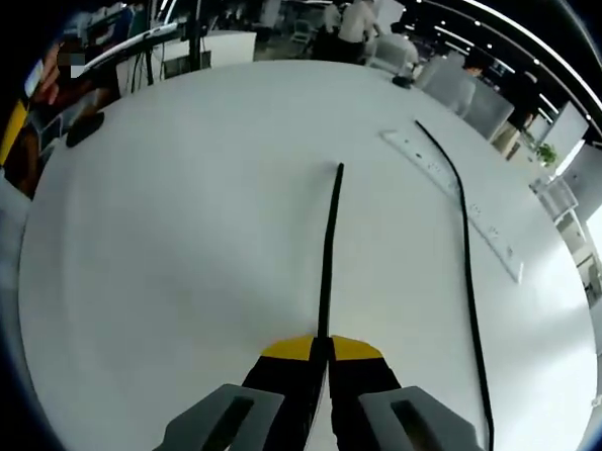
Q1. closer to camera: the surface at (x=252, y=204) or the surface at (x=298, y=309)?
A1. The surface at (x=298, y=309)

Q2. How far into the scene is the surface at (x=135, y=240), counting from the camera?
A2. 13.3 cm

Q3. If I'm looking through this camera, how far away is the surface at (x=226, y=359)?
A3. 10.2 cm

